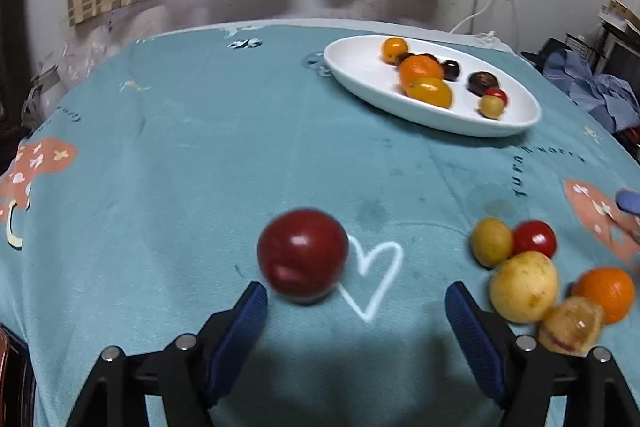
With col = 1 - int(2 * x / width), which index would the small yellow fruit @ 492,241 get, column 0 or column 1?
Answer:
column 0
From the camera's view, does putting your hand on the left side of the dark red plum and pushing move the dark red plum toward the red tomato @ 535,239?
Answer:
yes
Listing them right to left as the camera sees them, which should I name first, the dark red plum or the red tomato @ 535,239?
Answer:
the red tomato
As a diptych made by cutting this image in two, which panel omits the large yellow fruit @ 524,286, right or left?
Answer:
left
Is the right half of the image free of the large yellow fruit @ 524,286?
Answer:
no
